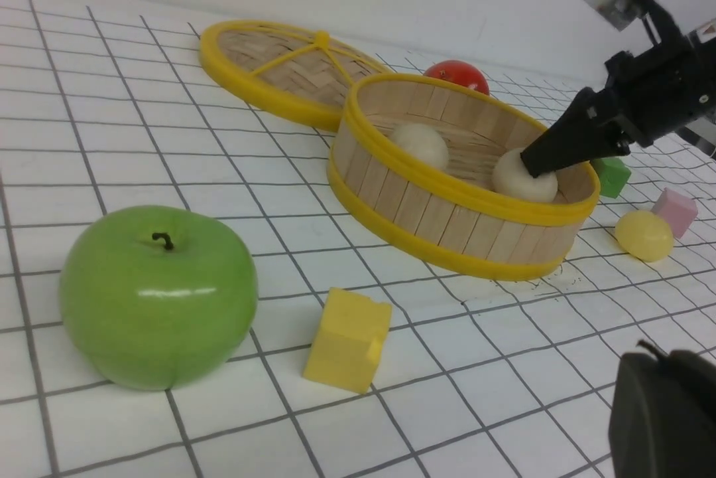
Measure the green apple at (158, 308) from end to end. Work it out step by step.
Actual span ≈ 7.9 cm
Edge pixels: (158, 206), (158, 389)
Apparent span = 389 - 206 = 183 px
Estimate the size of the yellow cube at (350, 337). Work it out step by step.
Actual span ≈ 4.8 cm
Edge pixels: (334, 386), (364, 296)
Apparent span = √((364 - 334)² + (386 - 296)²) = 95 px
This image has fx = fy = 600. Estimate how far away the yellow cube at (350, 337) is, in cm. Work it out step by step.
Depth = focal length · actual span / apparent span = 600 · 4.8 / 95 = 30.3 cm
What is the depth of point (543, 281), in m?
0.47
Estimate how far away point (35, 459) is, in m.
0.23
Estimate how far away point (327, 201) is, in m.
0.45
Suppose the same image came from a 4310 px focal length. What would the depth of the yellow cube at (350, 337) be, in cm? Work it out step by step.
Depth = focal length · actual span / apparent span = 4310 · 4.8 / 95 = 217.8 cm
